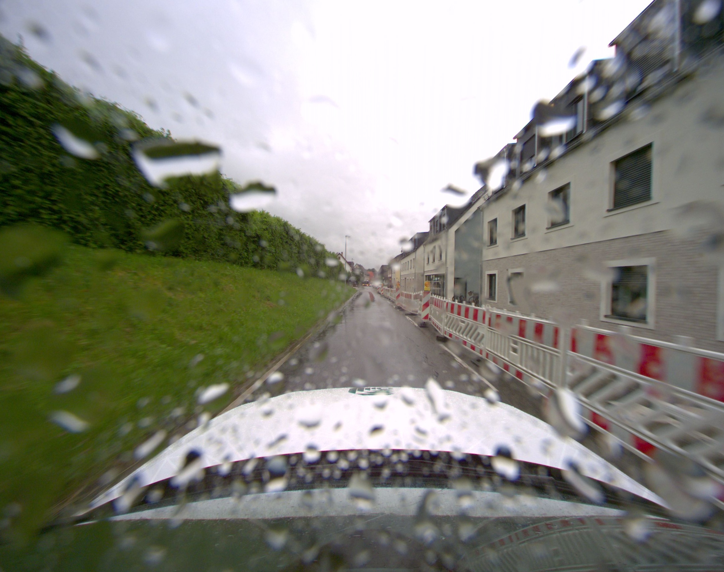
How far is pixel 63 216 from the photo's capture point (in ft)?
17.8

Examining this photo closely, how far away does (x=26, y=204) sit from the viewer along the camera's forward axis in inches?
190

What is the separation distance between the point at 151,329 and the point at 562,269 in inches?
439

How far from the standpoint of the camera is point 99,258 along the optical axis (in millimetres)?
4908

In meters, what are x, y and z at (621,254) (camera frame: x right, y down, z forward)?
(6.62, -0.78, 7.04)

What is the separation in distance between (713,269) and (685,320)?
1.11m

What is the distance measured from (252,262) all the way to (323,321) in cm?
635

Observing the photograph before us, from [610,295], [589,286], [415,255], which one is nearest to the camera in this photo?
[610,295]

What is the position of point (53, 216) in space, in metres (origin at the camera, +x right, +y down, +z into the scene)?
(-6.08, -1.30, 5.25)

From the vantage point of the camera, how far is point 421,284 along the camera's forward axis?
3699 centimetres

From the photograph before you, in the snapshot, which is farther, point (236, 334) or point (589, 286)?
point (589, 286)

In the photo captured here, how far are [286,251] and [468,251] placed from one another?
14.7m

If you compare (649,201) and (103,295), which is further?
(649,201)

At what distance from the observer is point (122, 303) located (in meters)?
4.25

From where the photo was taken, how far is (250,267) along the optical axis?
13387 millimetres

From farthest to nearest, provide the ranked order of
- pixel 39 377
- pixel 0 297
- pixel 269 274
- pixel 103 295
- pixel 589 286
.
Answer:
1. pixel 269 274
2. pixel 589 286
3. pixel 103 295
4. pixel 0 297
5. pixel 39 377

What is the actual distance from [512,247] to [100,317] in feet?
44.7

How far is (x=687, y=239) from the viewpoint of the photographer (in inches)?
220

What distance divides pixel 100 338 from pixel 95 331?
0.40 ft

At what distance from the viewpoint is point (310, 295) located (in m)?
15.7

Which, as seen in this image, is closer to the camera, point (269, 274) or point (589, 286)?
point (589, 286)

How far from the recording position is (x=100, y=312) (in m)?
3.85

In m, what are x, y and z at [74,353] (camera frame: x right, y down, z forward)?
(-3.31, 0.77, 3.06)
